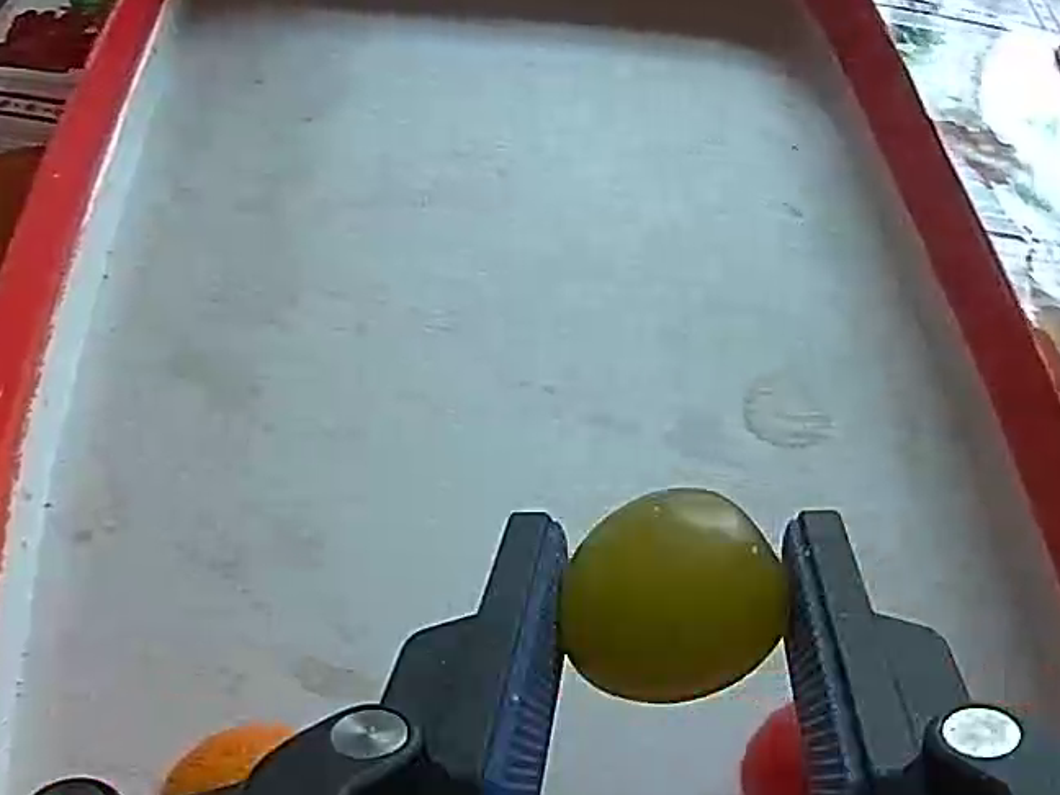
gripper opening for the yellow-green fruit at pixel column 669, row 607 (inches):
1.1
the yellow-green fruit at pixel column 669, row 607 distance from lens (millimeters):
108
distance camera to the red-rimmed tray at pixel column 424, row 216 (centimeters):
23.2
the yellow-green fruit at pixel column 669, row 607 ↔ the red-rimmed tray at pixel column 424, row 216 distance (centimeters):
14.6
